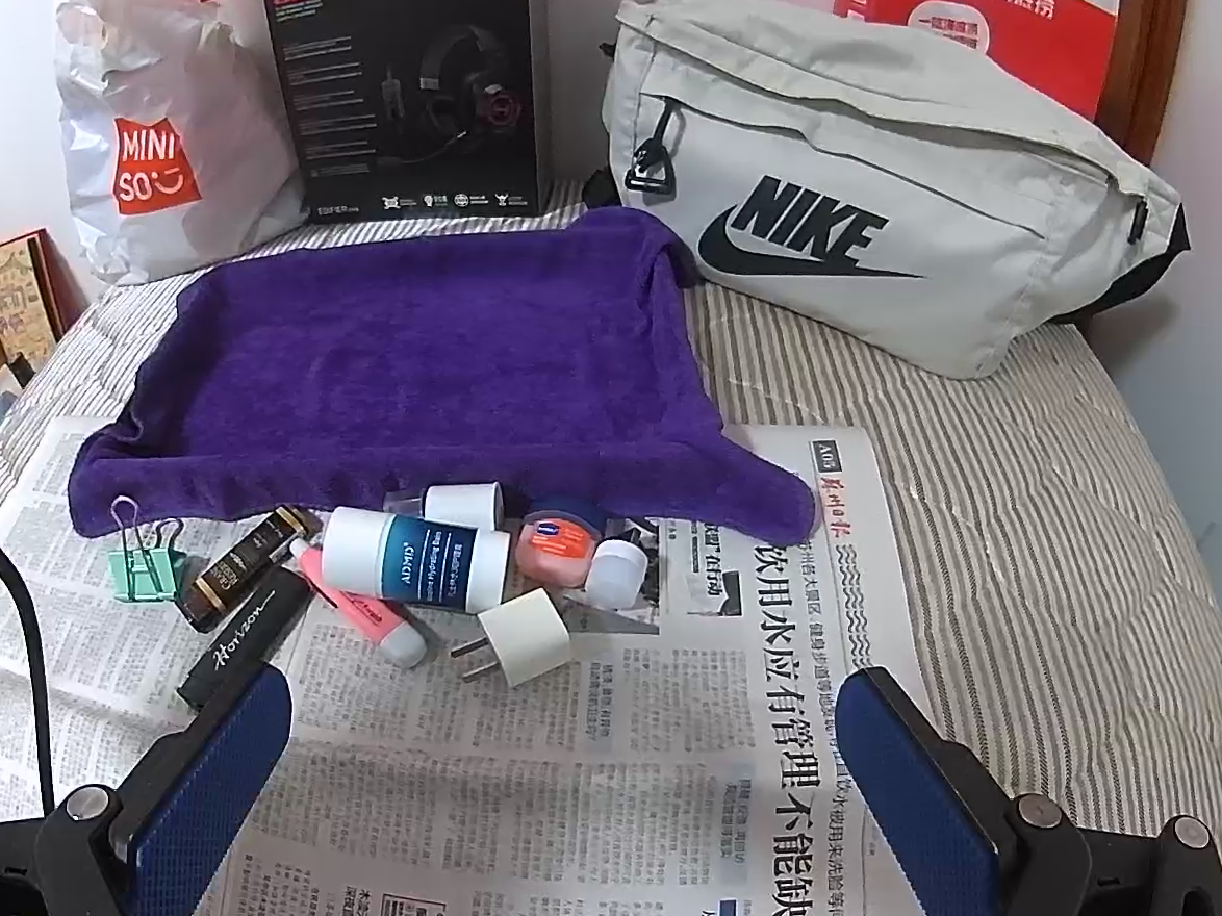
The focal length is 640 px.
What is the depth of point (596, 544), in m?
0.276
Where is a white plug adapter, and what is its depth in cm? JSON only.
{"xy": [523, 637], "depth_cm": 23.8}
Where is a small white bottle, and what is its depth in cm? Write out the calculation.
Location: (616, 569)
Opposite edges: (605, 610), (627, 540)
Apparent span = sqrt((627 - 605)**2 + (610 - 540)**2) = 73 px
True span ~ 3.2 cm
Distance = focal length * true span / apparent span = 640 * 3.2 / 73 = 28.1 cm
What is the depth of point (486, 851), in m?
0.202
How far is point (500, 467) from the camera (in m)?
0.282
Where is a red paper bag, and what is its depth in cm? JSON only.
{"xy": [979, 17], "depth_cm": 30.3}
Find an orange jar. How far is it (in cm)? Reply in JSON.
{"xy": [554, 550], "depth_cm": 27.0}
